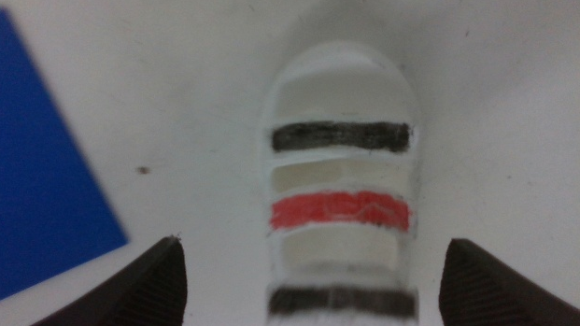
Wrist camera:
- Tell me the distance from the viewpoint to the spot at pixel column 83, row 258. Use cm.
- 18.4 centimetres
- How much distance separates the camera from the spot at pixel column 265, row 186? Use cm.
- 16.1 centimetres
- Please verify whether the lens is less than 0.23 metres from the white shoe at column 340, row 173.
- Yes
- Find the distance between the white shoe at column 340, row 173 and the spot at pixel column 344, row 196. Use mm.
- 9 millimetres
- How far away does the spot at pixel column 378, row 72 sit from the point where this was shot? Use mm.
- 148 millimetres
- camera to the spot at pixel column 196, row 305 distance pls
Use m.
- 0.189 metres
